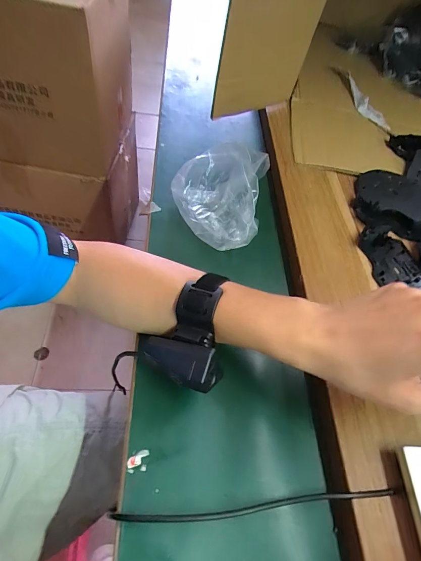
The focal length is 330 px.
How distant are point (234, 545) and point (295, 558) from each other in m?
0.05

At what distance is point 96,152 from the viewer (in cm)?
89.7

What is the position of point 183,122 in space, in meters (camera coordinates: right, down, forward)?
(-0.046, -0.273, 0.575)

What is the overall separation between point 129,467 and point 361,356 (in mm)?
208

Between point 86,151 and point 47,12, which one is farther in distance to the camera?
point 86,151

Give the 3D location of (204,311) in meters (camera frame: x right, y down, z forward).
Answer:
(-0.005, 0.026, 0.281)

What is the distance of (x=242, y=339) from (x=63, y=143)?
32.79 inches

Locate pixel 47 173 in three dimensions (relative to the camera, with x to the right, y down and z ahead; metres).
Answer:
(-0.449, -0.296, 0.916)

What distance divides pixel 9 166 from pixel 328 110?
2.733ft

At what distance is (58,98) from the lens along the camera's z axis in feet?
2.54

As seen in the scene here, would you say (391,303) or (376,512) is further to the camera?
(376,512)

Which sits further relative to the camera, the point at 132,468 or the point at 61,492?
the point at 61,492

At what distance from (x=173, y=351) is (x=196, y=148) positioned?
0.37 metres

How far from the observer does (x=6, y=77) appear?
725 millimetres

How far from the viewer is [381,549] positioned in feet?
0.82

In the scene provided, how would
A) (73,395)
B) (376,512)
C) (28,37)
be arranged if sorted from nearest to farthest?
1. (376,512)
2. (73,395)
3. (28,37)

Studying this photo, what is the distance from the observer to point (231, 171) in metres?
0.41

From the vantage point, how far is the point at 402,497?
0.876 feet

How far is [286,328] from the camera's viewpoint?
258mm

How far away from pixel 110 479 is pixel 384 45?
1.00m

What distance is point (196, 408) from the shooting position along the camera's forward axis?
1.027ft

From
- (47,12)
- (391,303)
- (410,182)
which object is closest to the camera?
(391,303)

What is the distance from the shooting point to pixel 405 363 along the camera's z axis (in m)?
0.22
